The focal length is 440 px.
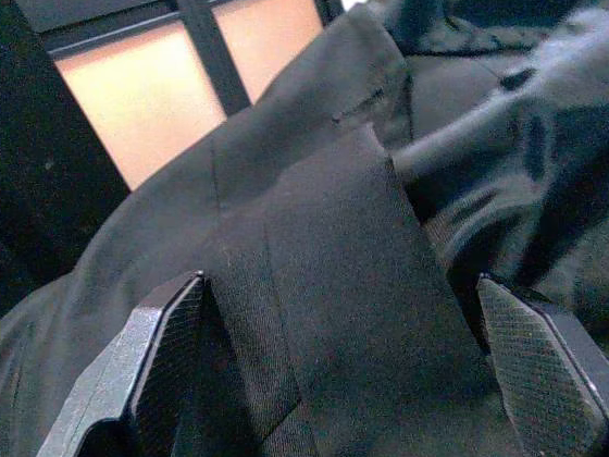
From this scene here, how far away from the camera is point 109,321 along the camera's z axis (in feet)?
0.419

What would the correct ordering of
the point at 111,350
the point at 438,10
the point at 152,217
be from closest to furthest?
the point at 111,350 < the point at 152,217 < the point at 438,10

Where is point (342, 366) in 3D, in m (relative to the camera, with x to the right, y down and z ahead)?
(0.008, 0.030, 0.096)

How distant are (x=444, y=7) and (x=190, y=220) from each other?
13.7cm

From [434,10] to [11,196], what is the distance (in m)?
0.407

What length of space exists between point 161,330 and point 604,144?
0.101 m

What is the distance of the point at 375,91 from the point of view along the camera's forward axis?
17.5cm

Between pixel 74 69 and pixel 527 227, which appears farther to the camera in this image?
pixel 74 69

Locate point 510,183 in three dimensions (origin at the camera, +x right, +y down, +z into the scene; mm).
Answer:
(49, -11, 105)

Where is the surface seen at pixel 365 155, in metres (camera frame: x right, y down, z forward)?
(0.015, -0.018, 0.111)

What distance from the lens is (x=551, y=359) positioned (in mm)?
79

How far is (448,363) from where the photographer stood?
0.313 feet

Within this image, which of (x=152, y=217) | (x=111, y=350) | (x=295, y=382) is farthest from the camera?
(x=152, y=217)

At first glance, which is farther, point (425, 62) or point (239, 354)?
point (425, 62)

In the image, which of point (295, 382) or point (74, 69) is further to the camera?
point (74, 69)

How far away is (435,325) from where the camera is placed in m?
0.096

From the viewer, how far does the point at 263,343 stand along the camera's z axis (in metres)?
0.104

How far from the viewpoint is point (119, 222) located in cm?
15.3

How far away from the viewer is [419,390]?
0.095 m

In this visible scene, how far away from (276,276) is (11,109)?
41.1 centimetres

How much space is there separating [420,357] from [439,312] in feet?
0.034

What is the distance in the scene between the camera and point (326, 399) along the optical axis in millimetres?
94

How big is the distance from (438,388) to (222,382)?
0.160ft
